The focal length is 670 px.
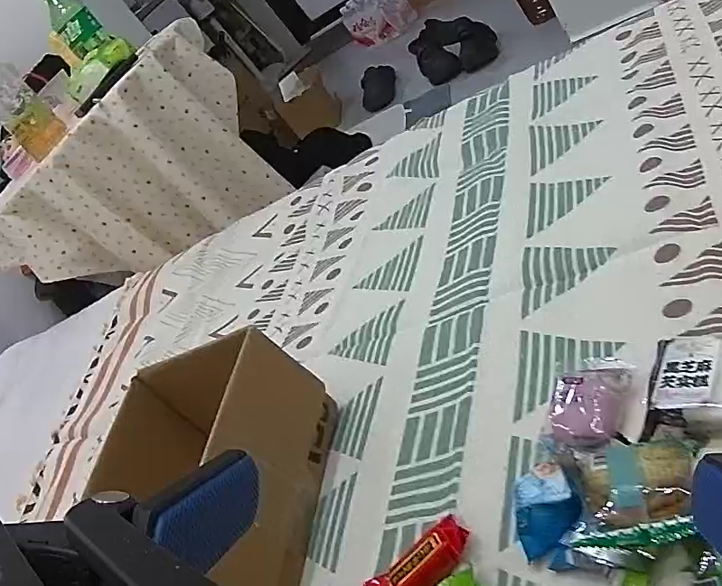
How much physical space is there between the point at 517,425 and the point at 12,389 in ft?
3.62

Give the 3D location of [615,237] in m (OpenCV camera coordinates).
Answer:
(0.168, -0.038, 0.424)

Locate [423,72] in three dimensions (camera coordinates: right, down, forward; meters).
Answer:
(0.182, -0.693, 2.040)

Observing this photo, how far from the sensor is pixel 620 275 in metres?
0.40

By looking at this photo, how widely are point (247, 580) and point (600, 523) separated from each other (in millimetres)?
204

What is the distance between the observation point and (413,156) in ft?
2.32

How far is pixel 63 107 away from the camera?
3.753 ft

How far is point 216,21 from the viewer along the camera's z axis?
3.13 meters

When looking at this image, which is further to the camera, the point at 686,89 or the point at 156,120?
the point at 156,120

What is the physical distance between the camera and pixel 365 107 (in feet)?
7.17

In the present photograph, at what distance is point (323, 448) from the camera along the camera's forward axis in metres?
0.46

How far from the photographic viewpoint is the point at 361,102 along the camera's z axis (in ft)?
7.56

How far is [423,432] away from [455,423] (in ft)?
0.09

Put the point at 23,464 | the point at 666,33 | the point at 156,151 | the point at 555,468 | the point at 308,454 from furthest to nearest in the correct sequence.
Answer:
1. the point at 156,151
2. the point at 23,464
3. the point at 666,33
4. the point at 308,454
5. the point at 555,468

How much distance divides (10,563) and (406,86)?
2.22 meters

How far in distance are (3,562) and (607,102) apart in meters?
0.57

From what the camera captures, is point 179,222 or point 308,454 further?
point 179,222

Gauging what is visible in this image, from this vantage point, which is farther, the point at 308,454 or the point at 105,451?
the point at 105,451

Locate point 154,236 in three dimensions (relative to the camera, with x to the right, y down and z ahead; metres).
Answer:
(-0.364, -0.098, 1.139)

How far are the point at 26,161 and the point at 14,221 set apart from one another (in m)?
0.17

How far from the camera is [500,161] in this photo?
0.59 metres

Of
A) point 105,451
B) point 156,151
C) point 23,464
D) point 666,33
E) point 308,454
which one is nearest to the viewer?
point 308,454

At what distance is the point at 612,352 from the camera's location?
367 millimetres
